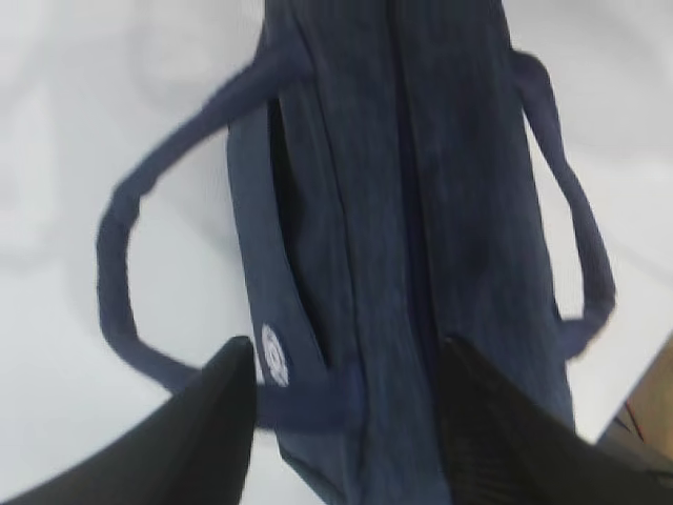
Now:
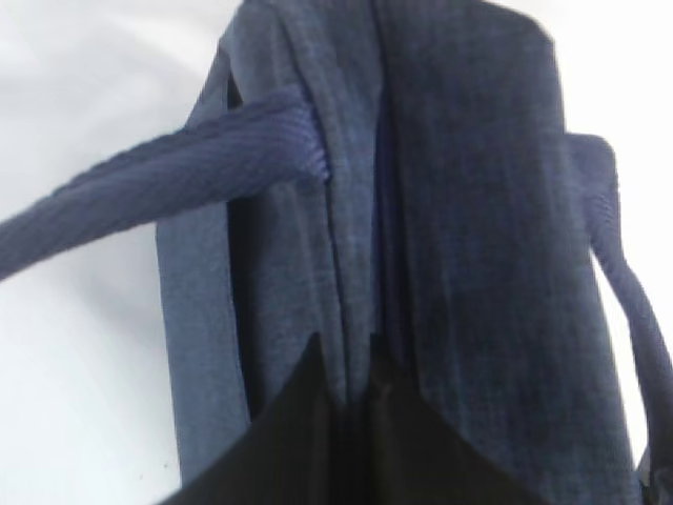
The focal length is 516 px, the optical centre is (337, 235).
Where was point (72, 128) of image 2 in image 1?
[193, 77]
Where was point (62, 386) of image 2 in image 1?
[165, 258]
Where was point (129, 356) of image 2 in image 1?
[213, 245]
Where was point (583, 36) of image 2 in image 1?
[619, 39]
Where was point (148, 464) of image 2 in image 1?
[217, 324]
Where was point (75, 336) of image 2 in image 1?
[178, 224]
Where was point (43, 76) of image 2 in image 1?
[178, 37]
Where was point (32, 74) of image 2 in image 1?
[170, 35]
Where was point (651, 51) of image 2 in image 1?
out of view
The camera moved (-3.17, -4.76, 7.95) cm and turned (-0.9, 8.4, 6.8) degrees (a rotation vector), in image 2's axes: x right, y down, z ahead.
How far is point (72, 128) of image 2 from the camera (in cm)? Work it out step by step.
Match in image 1: (193, 77)
Lens distortion: small
Corrected for the turn = (193, 77) rotated by (0.9, -8.4, -6.8) degrees = (87, 83)
Shift in y = 83 − 128 = -45 px
Pixels from centre = 83 − 235 = -152 px
Depth = (focal length × move down − pixels from centre × move ahead) ÷ shift = (516 × (-4.76) − (-152) × 7.95) ÷ (-45) = (-2456.16 − (-1208.4)) ÷ (-45) = -1247.76 ÷ (-45) = 27.7 cm
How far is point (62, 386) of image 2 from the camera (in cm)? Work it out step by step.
Match in image 1: (165, 258)
Lens distortion: small
Corrected for the turn = (165, 258) rotated by (0.9, -8.4, -6.8) degrees = (80, 277)
Shift in y = 277 − 386 = -109 px
Pixels from centre = 277 − 235 = 42 px
Depth = (focal length × move down − pixels from centre × move ahead) ÷ shift = (516 × (-4.76) − 42 × 7.95) ÷ (-109) = (-2456.16 − 333.9) ÷ (-109) = -2790.06 ÷ (-109) = 25.6 cm
